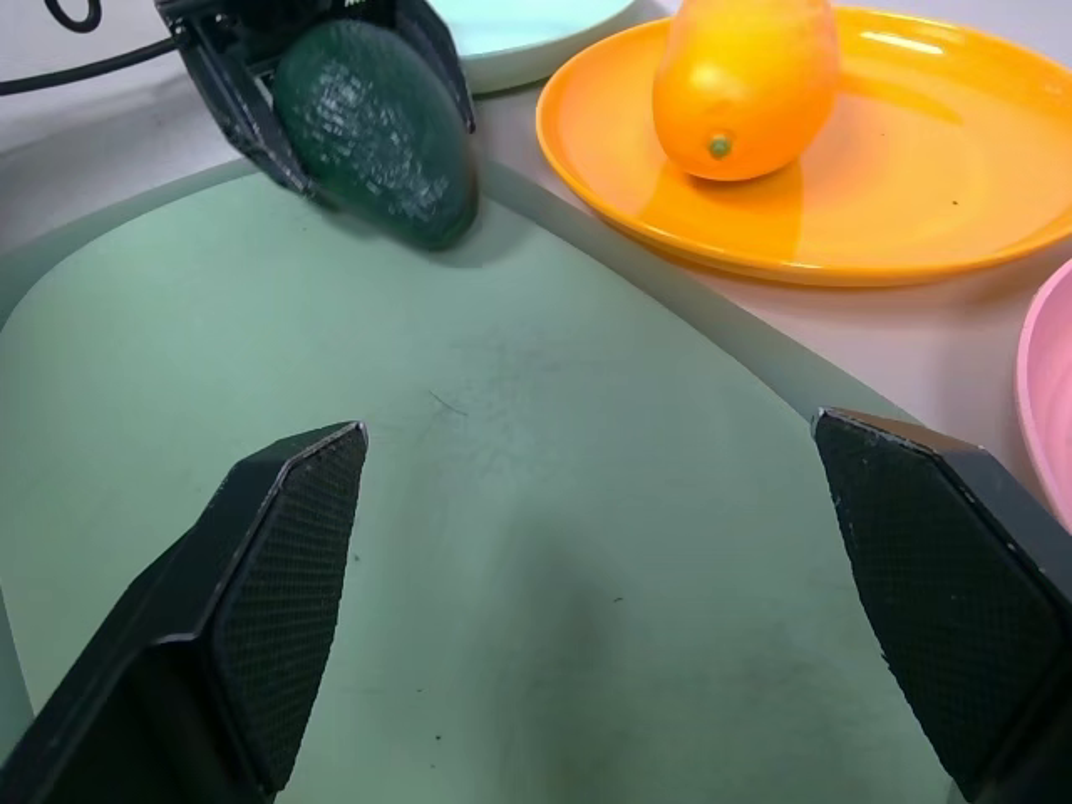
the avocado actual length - 8.3 cm
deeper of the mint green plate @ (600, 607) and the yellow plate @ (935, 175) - the yellow plate
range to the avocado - 20.5 cm
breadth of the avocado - 5.1 cm
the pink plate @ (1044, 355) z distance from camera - 15.6 cm
